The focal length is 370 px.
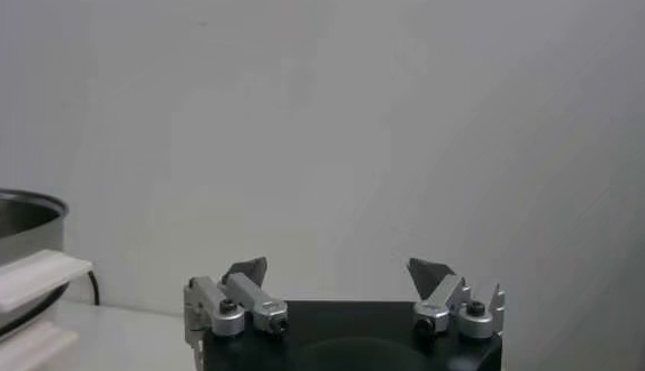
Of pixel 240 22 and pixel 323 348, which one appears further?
pixel 240 22

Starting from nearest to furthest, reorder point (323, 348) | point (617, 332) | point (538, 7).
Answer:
point (323, 348) → point (538, 7) → point (617, 332)

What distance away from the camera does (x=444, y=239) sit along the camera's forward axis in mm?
559

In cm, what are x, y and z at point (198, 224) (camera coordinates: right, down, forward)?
(-19.9, 6.2, 59.6)

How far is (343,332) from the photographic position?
5.76 inches

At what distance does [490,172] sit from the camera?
0.54m

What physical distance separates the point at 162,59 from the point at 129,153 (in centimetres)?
15.8

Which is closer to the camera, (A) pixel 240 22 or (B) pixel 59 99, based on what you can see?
(A) pixel 240 22

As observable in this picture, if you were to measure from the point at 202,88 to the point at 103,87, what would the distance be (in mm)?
168

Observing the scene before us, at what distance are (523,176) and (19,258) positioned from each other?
1.902 ft

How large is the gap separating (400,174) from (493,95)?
17.0 centimetres

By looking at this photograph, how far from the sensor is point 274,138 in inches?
22.14

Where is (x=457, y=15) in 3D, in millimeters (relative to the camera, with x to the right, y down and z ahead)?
(186, -235, 509)

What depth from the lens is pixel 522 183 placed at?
1.754 ft

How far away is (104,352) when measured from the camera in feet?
1.66

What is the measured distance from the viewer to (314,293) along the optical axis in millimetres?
590

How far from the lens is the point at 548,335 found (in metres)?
0.57

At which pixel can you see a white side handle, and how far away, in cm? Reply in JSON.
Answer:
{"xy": [15, 285], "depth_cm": 25.4}
